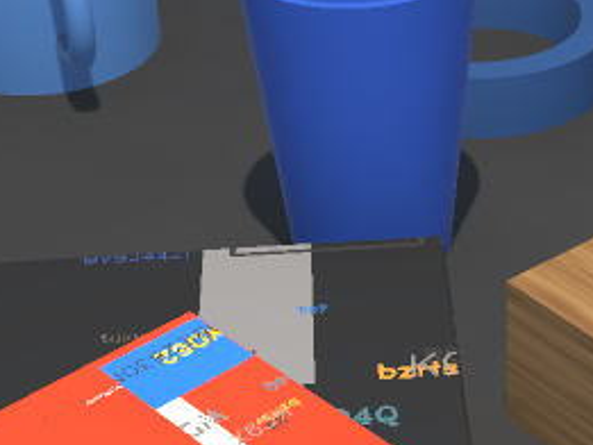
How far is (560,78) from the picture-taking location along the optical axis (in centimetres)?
61.2

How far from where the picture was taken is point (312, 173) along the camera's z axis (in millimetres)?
521

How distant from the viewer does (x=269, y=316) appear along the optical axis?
0.485m

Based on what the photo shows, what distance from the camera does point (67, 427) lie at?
25.8 centimetres

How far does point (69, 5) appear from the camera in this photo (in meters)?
0.612
